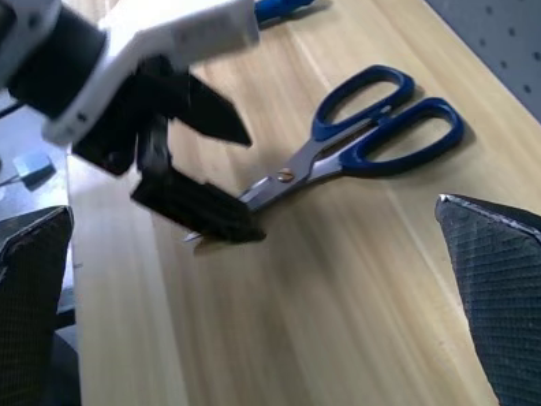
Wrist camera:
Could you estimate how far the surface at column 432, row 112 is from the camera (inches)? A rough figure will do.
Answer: That's 14 in.
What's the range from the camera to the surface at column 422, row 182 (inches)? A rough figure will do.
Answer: That's 12 in.
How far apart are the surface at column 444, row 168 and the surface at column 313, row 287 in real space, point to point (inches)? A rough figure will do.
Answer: It's about 4 in.
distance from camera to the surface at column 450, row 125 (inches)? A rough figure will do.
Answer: The depth is 13 in.
